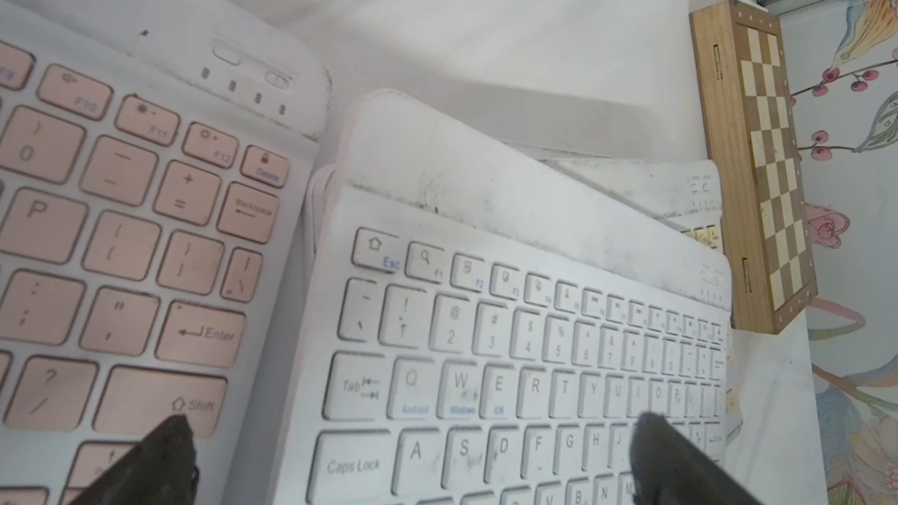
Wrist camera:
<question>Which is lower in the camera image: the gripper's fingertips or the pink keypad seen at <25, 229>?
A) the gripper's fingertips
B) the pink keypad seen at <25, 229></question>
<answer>A) the gripper's fingertips</answer>
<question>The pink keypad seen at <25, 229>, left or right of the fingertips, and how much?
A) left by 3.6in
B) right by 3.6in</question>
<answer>A) left by 3.6in</answer>
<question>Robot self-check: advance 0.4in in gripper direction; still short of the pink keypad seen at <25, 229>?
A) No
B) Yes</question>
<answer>B) Yes</answer>
